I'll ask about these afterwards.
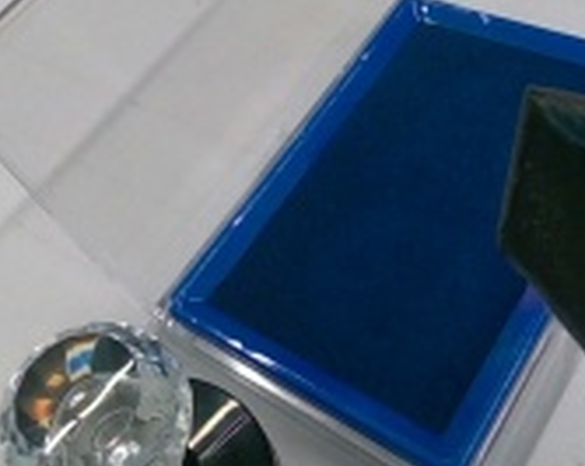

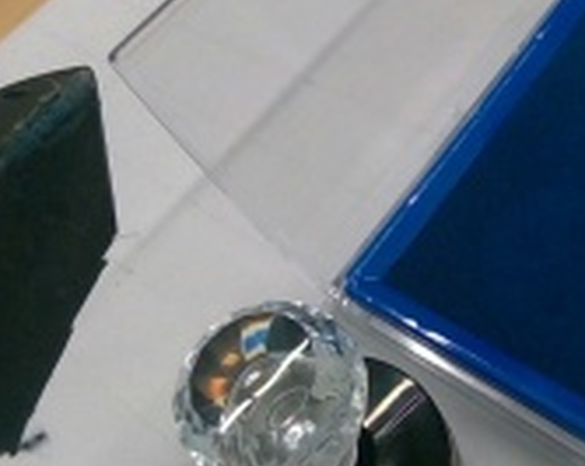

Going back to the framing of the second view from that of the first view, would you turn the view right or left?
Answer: left
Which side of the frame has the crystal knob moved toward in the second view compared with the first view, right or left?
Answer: right
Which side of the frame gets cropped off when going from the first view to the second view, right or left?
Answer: right
